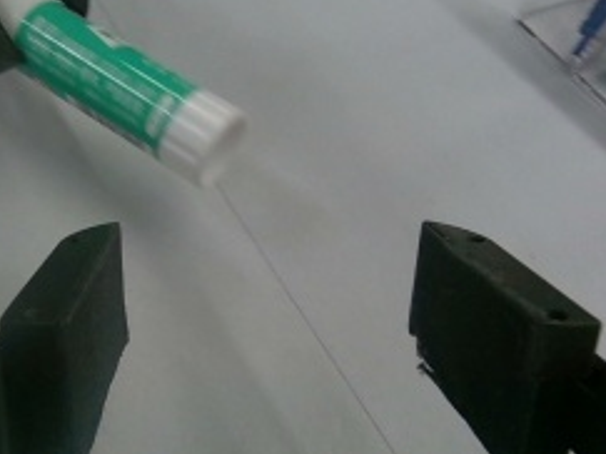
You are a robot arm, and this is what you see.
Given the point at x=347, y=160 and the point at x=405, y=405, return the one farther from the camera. the point at x=347, y=160
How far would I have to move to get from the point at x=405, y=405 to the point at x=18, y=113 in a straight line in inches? roughly 7.1 inches
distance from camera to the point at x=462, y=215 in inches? roughly 8.5 inches
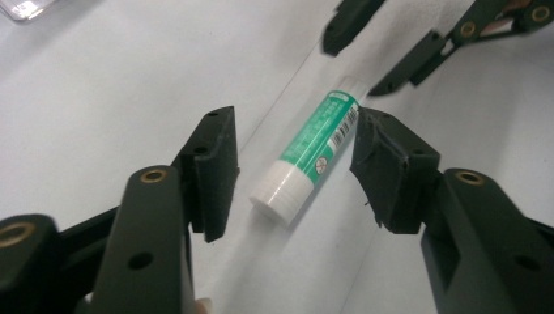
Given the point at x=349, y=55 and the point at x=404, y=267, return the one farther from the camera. the point at x=349, y=55
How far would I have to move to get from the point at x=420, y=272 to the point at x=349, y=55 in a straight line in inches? roughly 5.9 inches
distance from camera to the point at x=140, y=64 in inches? roughly 7.6 inches
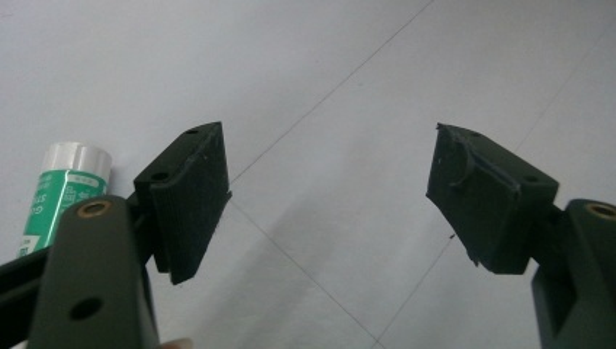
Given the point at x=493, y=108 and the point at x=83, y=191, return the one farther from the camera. the point at x=493, y=108
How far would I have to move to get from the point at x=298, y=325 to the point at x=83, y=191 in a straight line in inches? roughly 4.1 inches
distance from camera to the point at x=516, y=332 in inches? roughly 4.8 inches
